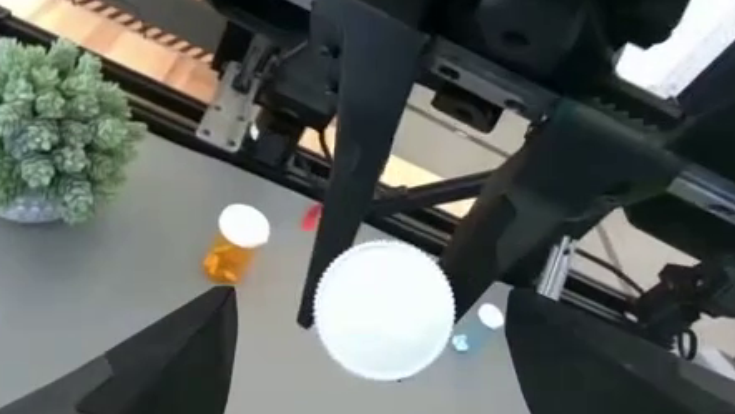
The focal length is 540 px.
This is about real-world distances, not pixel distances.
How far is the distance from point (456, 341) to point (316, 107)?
0.951 feet

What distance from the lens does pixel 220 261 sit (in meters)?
0.481

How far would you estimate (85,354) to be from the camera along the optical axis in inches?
14.91

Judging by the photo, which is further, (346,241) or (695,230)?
(695,230)

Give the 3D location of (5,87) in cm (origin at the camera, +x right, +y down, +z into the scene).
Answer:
(-24.9, -8.2, 35.0)

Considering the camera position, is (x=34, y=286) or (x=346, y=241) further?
(x=34, y=286)

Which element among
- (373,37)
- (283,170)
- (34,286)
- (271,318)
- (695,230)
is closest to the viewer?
(373,37)

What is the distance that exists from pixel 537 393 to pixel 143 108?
22.99 inches

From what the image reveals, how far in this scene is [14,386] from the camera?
339 mm

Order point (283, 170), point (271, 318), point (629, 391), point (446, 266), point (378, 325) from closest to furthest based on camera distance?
point (629, 391) < point (378, 325) < point (446, 266) < point (271, 318) < point (283, 170)

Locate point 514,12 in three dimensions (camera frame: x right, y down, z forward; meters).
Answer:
(0.033, -0.044, 0.126)

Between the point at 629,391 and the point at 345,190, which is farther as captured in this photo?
the point at 345,190

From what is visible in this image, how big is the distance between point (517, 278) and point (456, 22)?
609 mm

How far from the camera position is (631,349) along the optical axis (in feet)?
0.261

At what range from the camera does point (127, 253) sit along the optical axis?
45.6 centimetres

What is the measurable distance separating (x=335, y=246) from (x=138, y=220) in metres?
0.409

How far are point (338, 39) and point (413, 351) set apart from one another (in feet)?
0.247

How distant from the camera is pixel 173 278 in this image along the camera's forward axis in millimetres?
463

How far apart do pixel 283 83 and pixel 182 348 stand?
1.613 feet

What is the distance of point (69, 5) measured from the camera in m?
0.664

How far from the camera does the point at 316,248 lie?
0.134 m

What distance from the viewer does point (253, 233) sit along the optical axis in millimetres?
465

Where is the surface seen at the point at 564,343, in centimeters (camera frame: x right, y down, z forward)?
(3.1, 2.1, 8.7)
